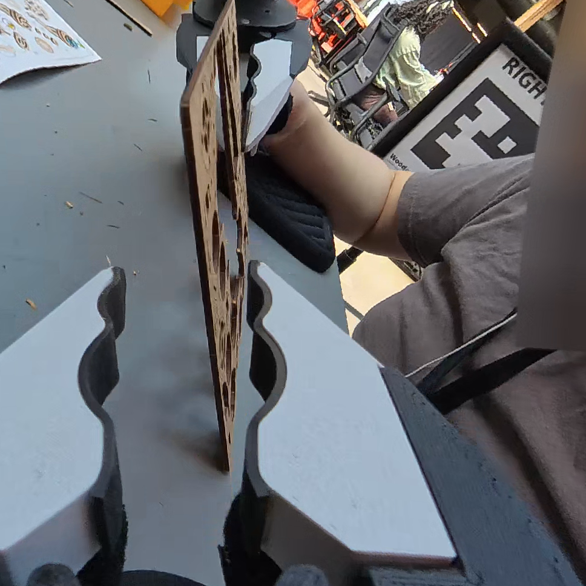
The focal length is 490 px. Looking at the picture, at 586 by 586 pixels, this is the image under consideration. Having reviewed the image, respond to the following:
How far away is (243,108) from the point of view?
0.314m

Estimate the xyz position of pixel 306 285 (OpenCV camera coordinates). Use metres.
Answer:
(0.006, -0.005, 0.452)

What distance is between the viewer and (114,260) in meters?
0.263

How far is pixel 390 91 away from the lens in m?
3.335

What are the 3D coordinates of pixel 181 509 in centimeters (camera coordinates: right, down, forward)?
(-5.0, 9.6, 20.5)

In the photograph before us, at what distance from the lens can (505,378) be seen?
378 mm

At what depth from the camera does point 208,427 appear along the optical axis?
249mm

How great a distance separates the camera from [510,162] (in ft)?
1.716

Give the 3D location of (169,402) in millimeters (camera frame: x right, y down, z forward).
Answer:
(-64, 56, 235)

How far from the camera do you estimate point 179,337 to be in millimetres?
271

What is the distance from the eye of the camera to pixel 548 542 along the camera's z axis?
2.82 inches

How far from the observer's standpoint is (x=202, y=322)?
296mm
